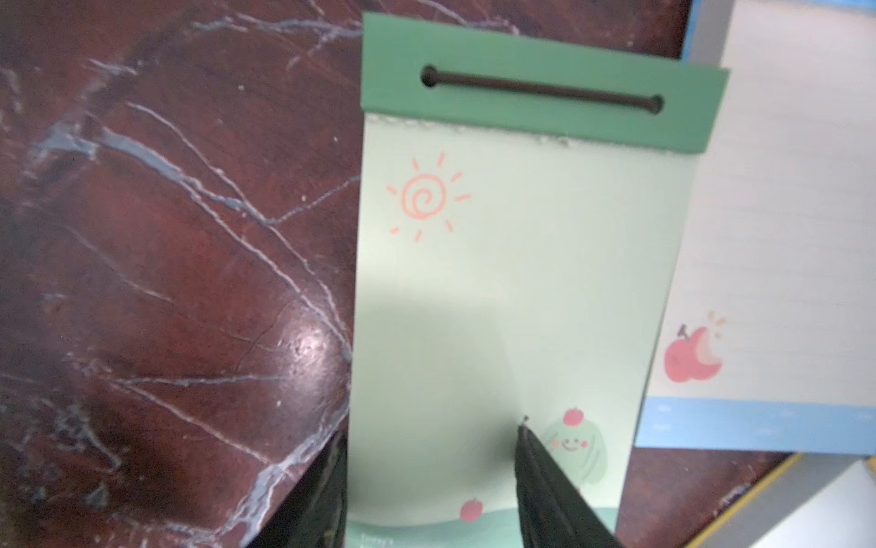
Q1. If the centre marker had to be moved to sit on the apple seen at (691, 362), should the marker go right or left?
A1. Right

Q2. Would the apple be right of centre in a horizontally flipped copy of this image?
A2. No

